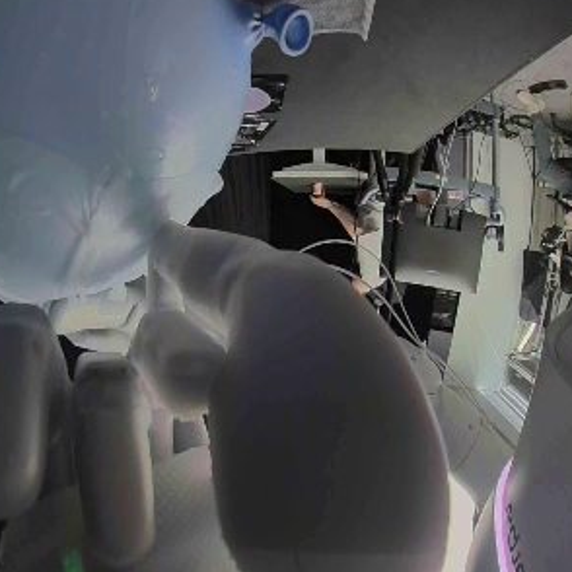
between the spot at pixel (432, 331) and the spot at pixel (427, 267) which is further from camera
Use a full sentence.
Checking the spot at pixel (432, 331) against the spot at pixel (427, 267), the farther from the camera turns out to be the spot at pixel (432, 331).
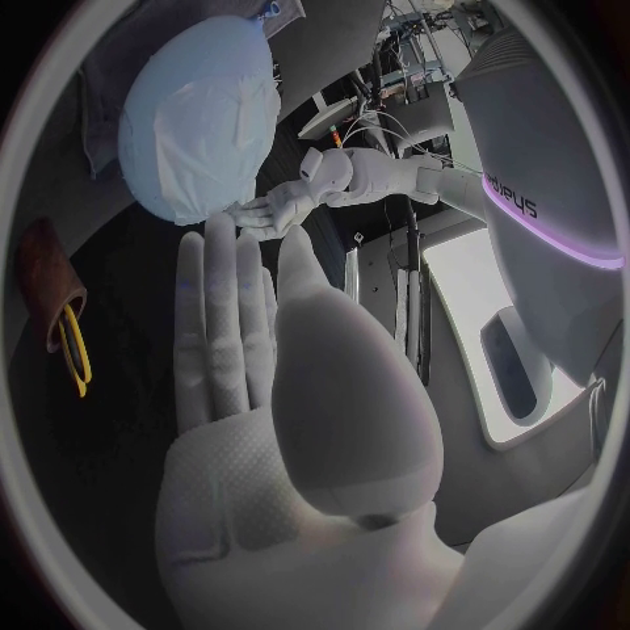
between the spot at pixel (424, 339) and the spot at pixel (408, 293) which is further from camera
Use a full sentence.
Checking the spot at pixel (424, 339) against the spot at pixel (408, 293), the farther from the camera turns out to be the spot at pixel (408, 293).
